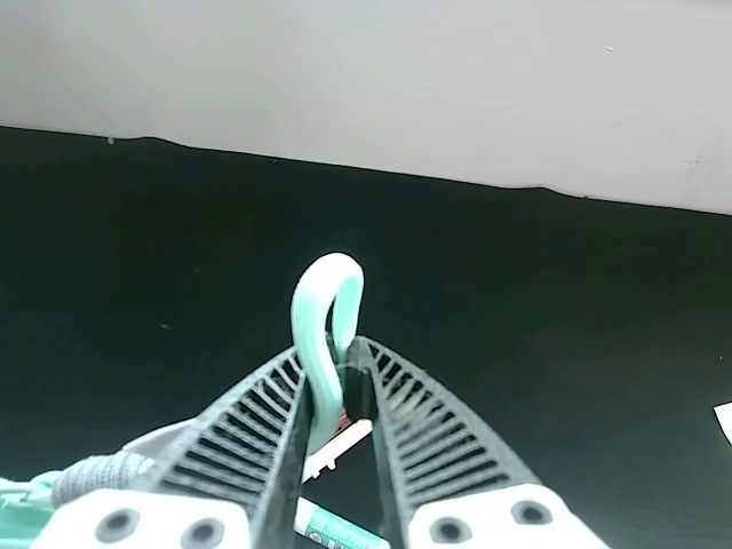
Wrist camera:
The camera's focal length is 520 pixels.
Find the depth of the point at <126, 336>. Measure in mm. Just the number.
466
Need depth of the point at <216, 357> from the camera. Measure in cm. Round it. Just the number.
45
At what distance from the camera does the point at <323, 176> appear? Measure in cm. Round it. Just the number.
58
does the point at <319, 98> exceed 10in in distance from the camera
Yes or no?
Yes.
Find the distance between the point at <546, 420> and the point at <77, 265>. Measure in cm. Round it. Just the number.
45
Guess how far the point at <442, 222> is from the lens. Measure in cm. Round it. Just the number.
53
